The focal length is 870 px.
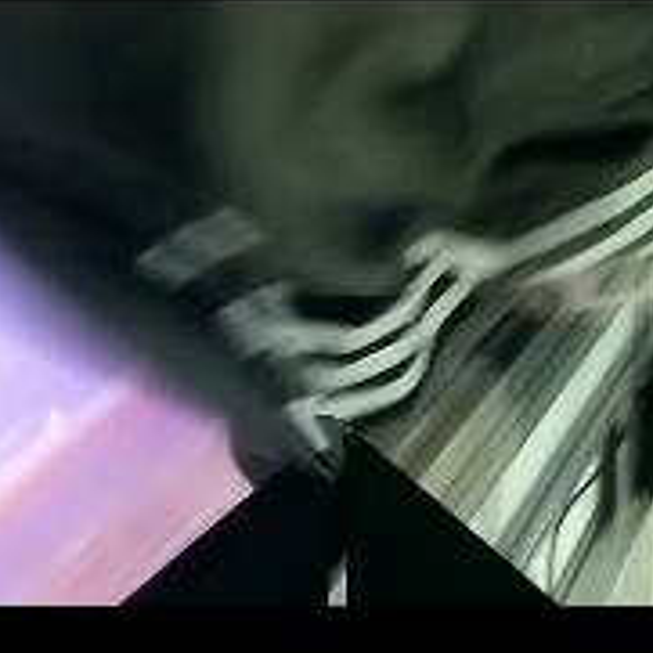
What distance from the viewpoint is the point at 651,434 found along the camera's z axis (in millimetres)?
766

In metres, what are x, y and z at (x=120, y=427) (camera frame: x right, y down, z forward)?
(-0.061, 0.030, 0.258)

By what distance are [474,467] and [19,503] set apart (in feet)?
0.998

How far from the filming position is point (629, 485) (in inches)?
30.09

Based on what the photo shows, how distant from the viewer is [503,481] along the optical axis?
525mm

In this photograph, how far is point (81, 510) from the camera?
0.251 metres

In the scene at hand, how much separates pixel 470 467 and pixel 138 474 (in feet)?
0.846

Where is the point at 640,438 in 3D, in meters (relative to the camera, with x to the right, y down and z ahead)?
(0.276, 0.099, 0.769)

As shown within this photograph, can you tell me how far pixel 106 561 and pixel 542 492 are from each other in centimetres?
38.8

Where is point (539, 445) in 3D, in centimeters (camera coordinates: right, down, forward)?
(13.8, 7.7, 56.5)

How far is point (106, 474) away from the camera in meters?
0.256

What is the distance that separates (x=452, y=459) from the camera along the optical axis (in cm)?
46.2

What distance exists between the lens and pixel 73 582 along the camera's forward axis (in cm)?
25.3

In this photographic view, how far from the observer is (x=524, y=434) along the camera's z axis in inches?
21.33

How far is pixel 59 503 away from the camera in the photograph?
0.244 m

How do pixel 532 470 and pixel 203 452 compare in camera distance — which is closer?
pixel 203 452

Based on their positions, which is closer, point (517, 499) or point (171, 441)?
point (171, 441)

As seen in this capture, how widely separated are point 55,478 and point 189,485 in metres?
0.056

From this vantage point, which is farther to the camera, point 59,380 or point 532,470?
point 532,470

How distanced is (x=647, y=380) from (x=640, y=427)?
42 mm
